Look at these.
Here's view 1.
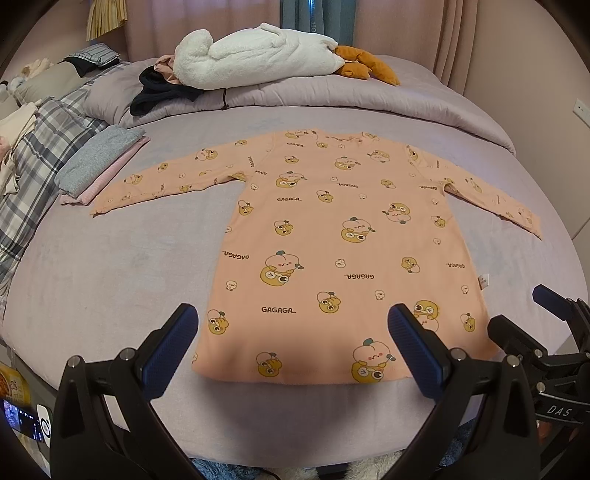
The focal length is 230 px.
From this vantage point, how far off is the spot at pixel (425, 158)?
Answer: Approximately 41.5 cm.
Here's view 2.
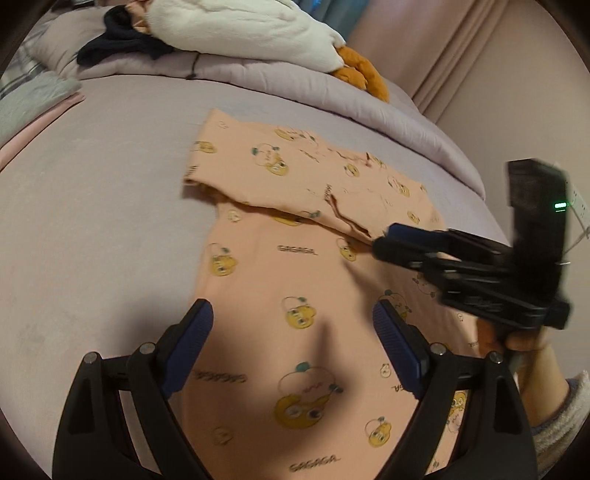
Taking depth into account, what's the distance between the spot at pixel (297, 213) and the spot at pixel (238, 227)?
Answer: Approximately 5.9 cm.
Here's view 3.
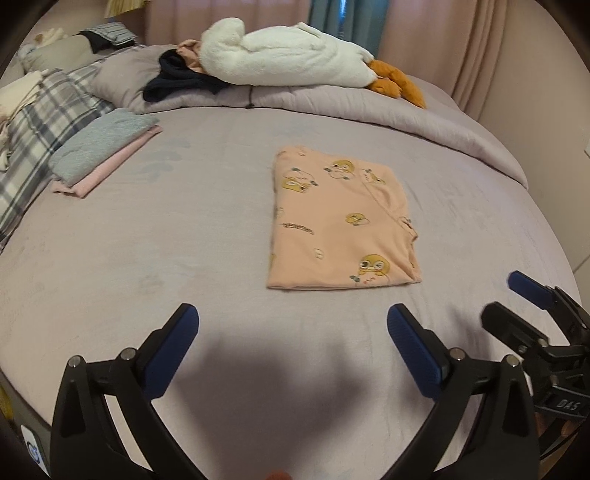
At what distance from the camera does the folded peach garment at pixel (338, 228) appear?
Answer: Approximately 25.4 cm.
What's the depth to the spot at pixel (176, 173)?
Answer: Approximately 33.0 cm.
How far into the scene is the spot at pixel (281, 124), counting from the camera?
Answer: Approximately 47.5 cm.
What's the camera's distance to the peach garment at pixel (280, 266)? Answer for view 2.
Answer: Approximately 18.3 cm.
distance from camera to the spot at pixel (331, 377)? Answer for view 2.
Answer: Approximately 14.0 cm.
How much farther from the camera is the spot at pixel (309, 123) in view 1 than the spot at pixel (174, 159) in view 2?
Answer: 27.7 cm.
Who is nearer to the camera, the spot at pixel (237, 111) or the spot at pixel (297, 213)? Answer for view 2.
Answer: The spot at pixel (297, 213).
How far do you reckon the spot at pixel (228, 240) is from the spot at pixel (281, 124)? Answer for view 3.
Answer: Approximately 34.8 cm.
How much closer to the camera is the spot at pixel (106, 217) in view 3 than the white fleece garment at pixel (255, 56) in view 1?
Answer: 14.4 cm.
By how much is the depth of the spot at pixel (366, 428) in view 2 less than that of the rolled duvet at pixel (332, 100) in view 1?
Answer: 44.4 cm.
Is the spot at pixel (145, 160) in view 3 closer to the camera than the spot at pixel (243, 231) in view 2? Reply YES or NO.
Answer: NO.
